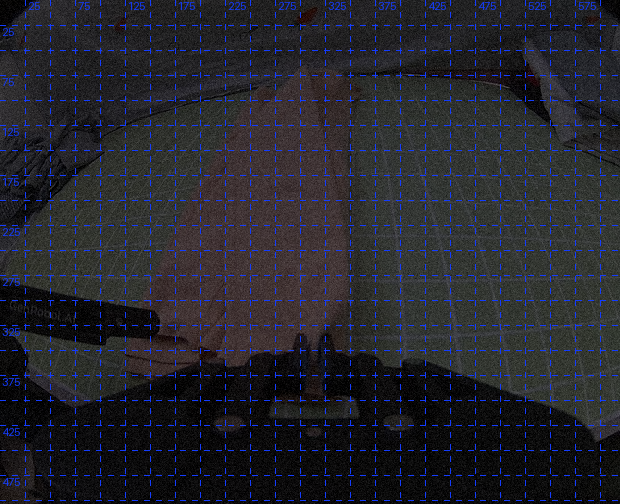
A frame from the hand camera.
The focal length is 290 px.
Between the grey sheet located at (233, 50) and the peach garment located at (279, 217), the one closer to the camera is the peach garment.
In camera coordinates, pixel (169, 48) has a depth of 48.7 cm.
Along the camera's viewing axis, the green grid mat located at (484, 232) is 23.5 cm out.
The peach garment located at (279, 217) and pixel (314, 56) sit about 52.6 cm from each other.
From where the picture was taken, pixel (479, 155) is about 30.9 cm away.
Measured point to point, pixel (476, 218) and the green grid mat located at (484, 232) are 1.9 cm apart.
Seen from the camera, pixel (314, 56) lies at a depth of 51.8 cm.
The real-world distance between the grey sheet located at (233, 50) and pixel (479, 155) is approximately 57.6 cm.
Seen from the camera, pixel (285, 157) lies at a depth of 28.0 cm.
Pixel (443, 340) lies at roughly 18.5 cm from the camera.
